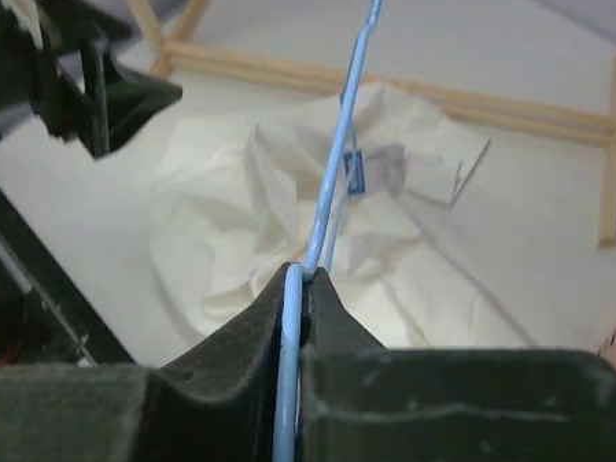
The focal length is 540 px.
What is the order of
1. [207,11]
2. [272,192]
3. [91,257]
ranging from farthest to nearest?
[207,11] → [91,257] → [272,192]

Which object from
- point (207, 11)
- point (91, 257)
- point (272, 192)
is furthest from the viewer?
point (207, 11)

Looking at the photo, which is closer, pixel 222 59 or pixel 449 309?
pixel 449 309

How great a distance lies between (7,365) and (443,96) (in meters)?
0.580

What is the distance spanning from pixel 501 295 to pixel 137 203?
1.431ft

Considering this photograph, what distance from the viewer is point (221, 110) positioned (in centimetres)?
71.2

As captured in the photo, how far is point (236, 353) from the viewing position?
86 mm

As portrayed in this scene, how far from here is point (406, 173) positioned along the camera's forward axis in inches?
24.94

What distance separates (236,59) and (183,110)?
0.098 meters

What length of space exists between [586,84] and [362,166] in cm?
32.1

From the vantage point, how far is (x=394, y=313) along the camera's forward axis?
515 mm

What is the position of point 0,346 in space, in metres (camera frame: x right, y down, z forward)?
(-0.327, 0.122, 0.584)

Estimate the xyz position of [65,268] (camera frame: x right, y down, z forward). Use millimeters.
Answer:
(-287, 43, 646)

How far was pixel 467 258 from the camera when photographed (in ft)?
1.926

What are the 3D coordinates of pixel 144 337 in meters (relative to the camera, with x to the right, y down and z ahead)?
(-0.177, 0.116, 0.595)

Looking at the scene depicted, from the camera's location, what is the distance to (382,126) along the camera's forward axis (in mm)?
665

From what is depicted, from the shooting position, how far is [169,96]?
0.399 m

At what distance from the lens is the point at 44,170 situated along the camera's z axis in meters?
0.708

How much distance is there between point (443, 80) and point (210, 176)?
12.93 inches

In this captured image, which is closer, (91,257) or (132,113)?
(132,113)

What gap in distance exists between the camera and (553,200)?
60.3 centimetres

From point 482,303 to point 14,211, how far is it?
577 millimetres

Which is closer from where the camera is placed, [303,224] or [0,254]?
[303,224]
